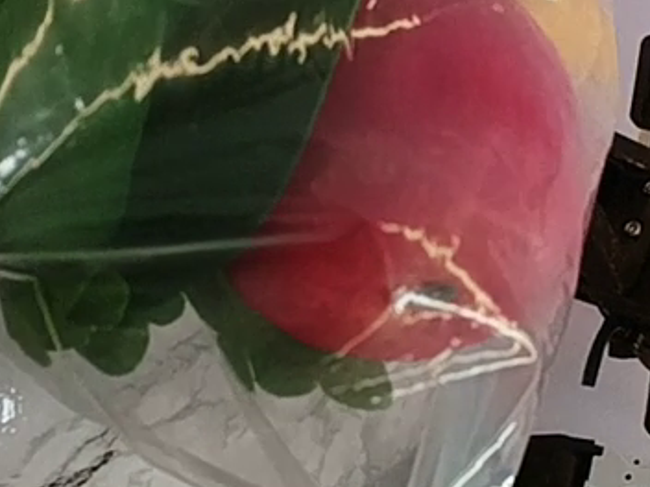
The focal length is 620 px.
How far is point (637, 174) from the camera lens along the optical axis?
239mm

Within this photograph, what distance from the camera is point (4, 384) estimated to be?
126 mm

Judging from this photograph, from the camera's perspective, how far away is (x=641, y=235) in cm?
23.4

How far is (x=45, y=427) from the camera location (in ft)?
0.454

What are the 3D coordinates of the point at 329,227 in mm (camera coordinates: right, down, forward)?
(1, -2, 94)

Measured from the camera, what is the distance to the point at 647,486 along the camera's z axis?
1.560 ft

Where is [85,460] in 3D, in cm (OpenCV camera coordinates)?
(-6.5, 5.6, 15.2)

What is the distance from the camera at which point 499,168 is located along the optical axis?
0.098 meters

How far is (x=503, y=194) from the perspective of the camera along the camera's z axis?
9.8 cm

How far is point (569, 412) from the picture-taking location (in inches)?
29.43

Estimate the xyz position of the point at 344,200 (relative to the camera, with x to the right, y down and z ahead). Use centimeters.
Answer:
(0.3, -0.7, 9.4)

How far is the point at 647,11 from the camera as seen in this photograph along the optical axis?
0.749 meters
